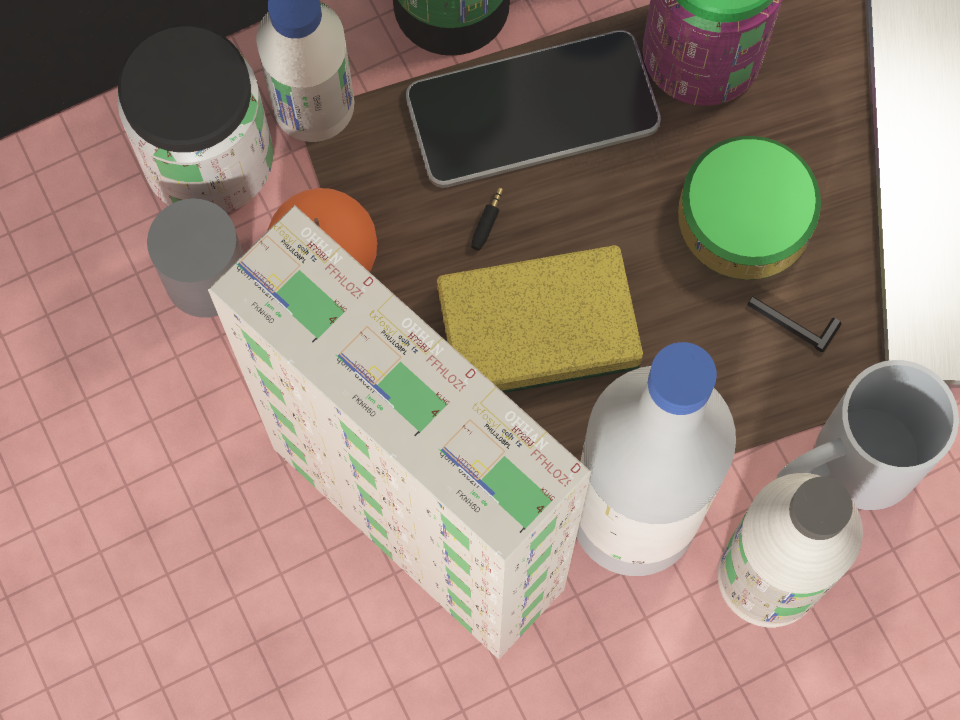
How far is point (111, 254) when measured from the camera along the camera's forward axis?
1238mm

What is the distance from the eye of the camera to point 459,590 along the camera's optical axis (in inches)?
41.73

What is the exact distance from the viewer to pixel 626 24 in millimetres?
1282

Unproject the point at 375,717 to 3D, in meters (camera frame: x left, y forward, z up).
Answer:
(0.061, 1.156, -0.209)

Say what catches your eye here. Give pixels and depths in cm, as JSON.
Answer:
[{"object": "mug", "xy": [889, 429], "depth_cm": 120.0}, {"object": "plug", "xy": [486, 222], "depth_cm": 123.3}]

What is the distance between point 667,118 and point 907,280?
0.183m

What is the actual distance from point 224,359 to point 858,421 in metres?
0.389

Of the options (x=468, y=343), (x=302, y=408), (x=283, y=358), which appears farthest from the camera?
(x=468, y=343)

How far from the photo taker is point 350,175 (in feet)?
4.108

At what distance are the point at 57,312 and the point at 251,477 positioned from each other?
0.532 ft

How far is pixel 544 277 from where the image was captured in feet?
3.956

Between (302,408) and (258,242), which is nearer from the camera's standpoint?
(258,242)

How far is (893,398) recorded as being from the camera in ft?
3.852

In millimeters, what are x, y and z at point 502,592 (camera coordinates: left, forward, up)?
(-11, 948, -111)

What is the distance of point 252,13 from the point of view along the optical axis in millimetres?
1941

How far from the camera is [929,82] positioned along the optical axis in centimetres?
125.7

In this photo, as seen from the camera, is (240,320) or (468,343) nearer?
(240,320)

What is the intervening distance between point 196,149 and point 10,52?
2.341ft
